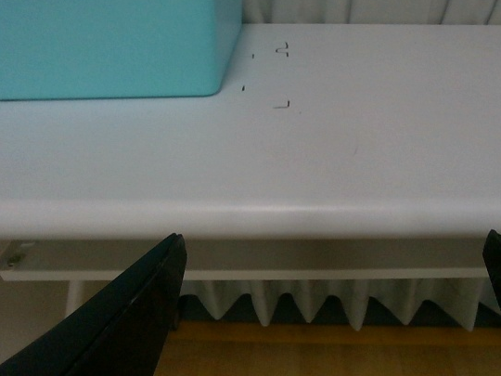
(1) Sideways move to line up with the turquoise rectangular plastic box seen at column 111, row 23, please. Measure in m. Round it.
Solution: left by 0.17
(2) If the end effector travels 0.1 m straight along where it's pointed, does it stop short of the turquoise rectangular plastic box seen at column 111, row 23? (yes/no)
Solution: Yes
